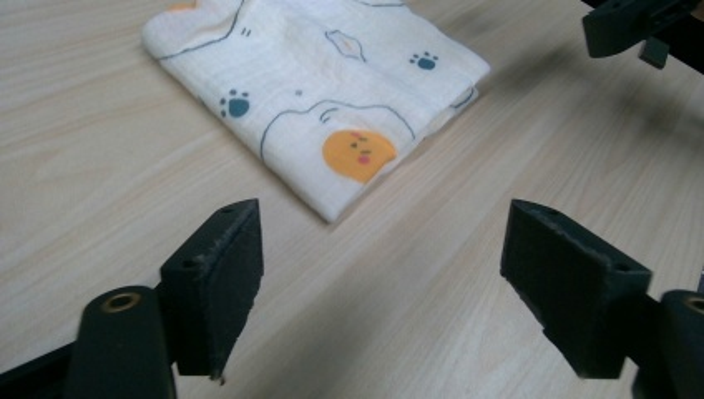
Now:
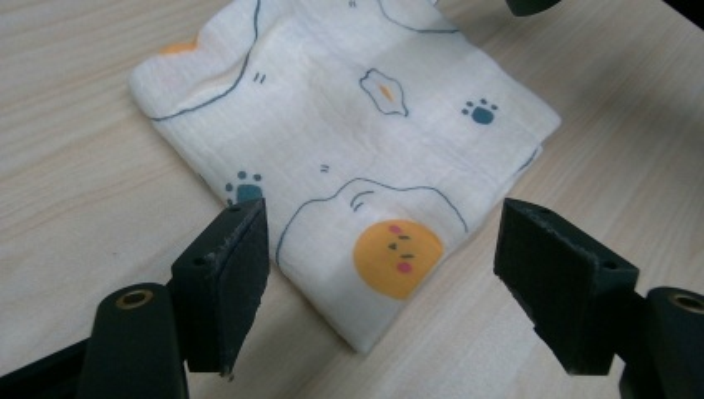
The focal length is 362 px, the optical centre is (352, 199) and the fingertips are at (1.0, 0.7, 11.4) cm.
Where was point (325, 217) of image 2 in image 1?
[300, 124]
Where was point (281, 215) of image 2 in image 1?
[264, 118]
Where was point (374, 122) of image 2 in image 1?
[337, 61]
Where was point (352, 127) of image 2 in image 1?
[320, 65]
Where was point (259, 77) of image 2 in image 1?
[246, 31]
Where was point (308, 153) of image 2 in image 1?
[285, 82]
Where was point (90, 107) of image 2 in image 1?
[109, 54]
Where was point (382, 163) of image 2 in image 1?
[345, 90]
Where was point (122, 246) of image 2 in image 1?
[136, 147]
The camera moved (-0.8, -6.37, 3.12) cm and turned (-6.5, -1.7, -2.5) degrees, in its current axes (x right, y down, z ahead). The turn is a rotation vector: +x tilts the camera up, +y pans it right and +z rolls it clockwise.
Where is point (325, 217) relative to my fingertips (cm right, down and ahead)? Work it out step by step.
In image 1: (300, 124)
Lens distortion: small
Without the rotation = (300, 124) rotated by (6.5, 1.7, 2.5) degrees = (314, 78)
Parallax in y = 78 − 217 = -139 px
Pixels from centre = 78 − 199 = -121 px
Depth = (focal length × move down − pixels from centre × move ahead) ÷ parallax = (362 × (-6.37) − (-121) × 3.12) ÷ (-139) = (-2305.94 − (-377.52)) ÷ (-139) = -1928.42 ÷ (-139) = 13.9 cm
Right of the camera = (x − centre x) × depth ÷ focal length = (325 − 352) × 13.9 ÷ 362 = -1.0 cm
Down from the camera = (y − centre y) × depth ÷ focal length = (217 − 199) × 13.9 ÷ 362 = 0.7 cm
Offset = (right, down, depth) − fingertips = (-1.0, 0.7, 13.9) − (1.0, 0.7, 11.4) = (-2.0, 0.0, 2.5) cm
If I closed now, would that point be between the fingertips? no
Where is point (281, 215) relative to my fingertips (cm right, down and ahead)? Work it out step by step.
In image 1: (264, 118)
Lens distortion: small
Without the rotation = (264, 118) rotated by (6.5, 1.7, 2.5) degrees = (277, 71)
Parallax in y = 71 − 215 = -144 px
Pixels from centre = 71 − 199 = -128 px
Depth = (focal length × move down − pixels from centre × move ahead) ÷ parallax = (362 × (-6.37) − (-128) × 3.12) ÷ (-144) = (-2305.94 − (-399.36)) ÷ (-144) = -1906.58 ÷ (-144) = 13.2 cm
Right of the camera = (x − centre x) × depth ÷ focal length = (281 − 352) × 13.2 ÷ 362 = -2.6 cm
Down from the camera = (y − centre y) × depth ÷ focal length = (215 − 199) × 13.2 ÷ 362 = 0.6 cm
Offset = (right, down, depth) − fingertips = (-2.6, 0.6, 13.2) − (1.0, 0.7, 11.4) = (-3.6, -0.1, 1.8) cm
If I closed now, would that point be between the fingertips? no
